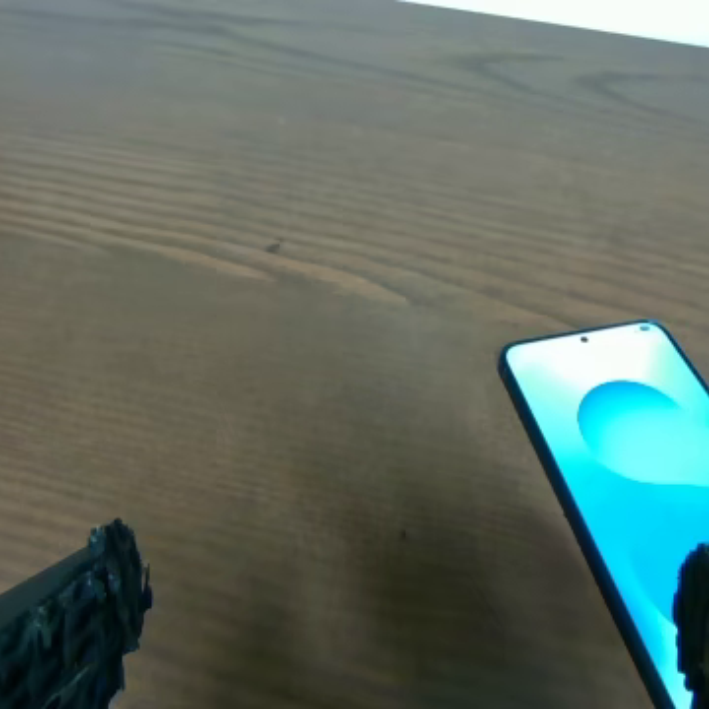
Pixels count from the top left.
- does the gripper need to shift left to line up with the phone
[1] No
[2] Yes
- 1
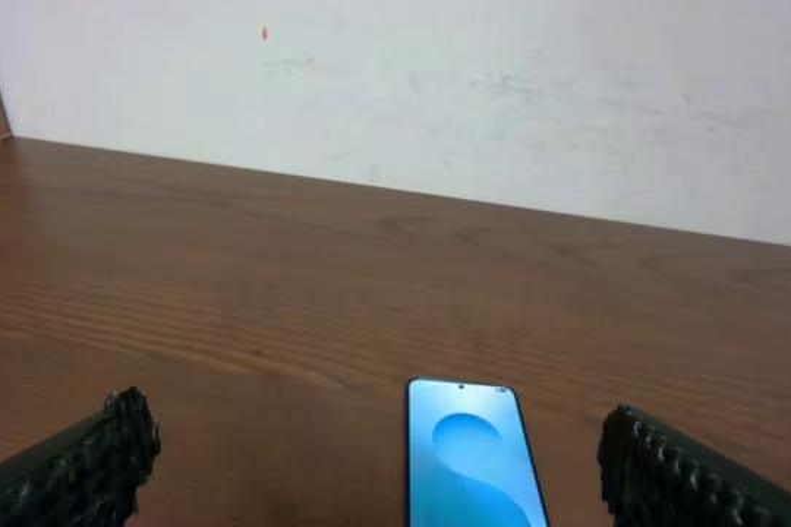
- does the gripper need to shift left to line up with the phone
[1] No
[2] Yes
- 1
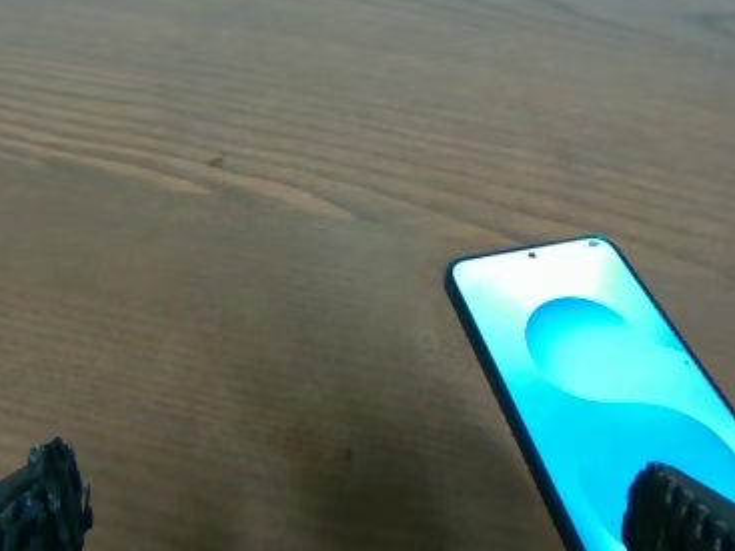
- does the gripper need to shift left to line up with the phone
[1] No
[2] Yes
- 1
